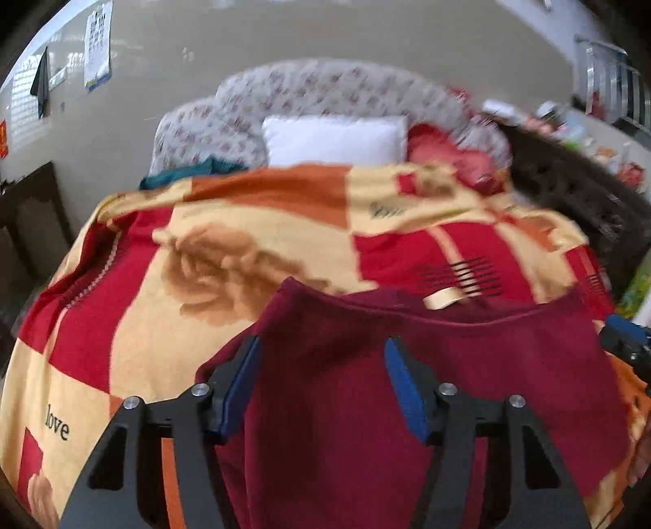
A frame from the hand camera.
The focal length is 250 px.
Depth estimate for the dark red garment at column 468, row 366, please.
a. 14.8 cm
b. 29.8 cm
a
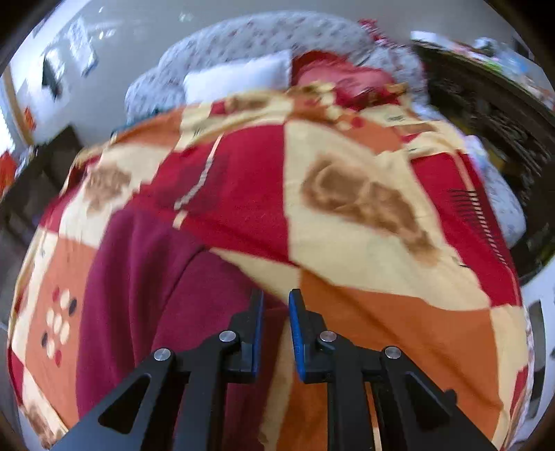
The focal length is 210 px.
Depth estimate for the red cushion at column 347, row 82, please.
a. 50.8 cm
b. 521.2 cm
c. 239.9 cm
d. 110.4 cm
a
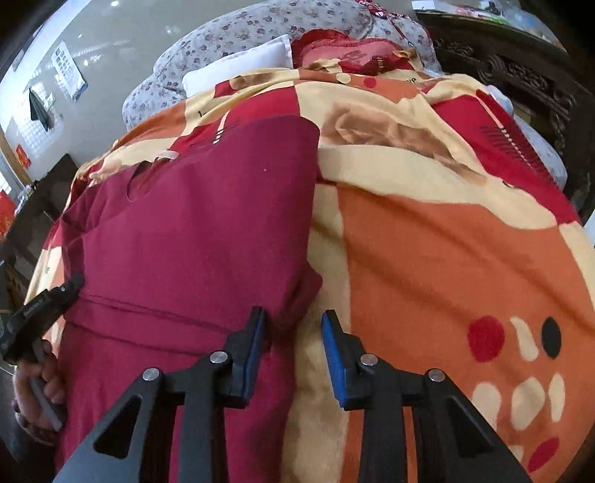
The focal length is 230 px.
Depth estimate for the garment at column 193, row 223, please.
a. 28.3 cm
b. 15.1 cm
b
